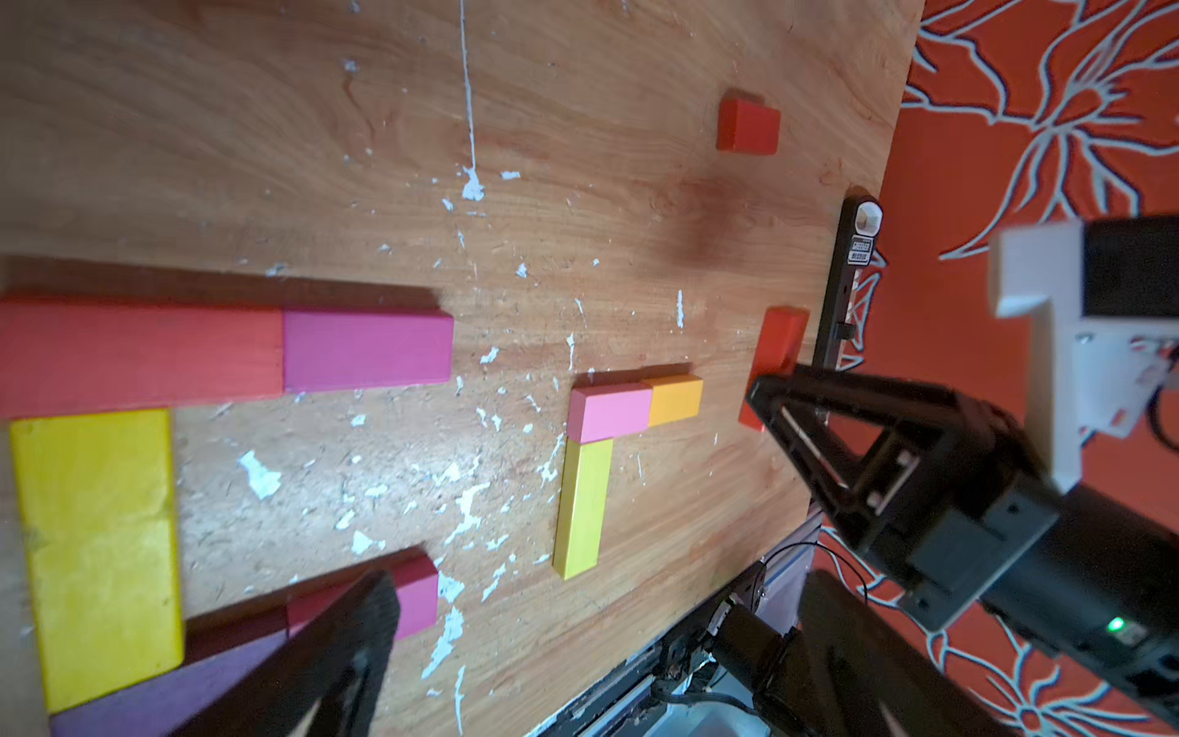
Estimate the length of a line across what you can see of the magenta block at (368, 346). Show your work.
Real span ≈ 2.8 cm
Endpoints: (368, 312), (368, 387)
Span in pixels = 387 - 312 = 75 px
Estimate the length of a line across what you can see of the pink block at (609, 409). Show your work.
Real span ≈ 3.2 cm
Endpoints: (608, 386), (612, 437)
Span in pixels = √((612 - 608)² + (437 - 386)²) = 51 px
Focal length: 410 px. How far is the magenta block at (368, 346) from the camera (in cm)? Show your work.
Depth = focal length × real span / span in pixels = 410 × 2.8 / 75 = 15.3 cm
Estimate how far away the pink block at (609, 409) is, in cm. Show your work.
Depth = focal length × real span / span in pixels = 410 × 3.2 / 51 = 25.7 cm
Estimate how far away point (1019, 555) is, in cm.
15.3
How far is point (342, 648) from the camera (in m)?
0.078
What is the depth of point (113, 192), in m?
0.120
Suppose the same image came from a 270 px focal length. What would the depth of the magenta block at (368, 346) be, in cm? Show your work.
Depth = focal length × real span / span in pixels = 270 × 2.8 / 75 = 10.1 cm
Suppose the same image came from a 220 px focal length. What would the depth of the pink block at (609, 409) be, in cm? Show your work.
Depth = focal length × real span / span in pixels = 220 × 3.2 / 51 = 13.8 cm
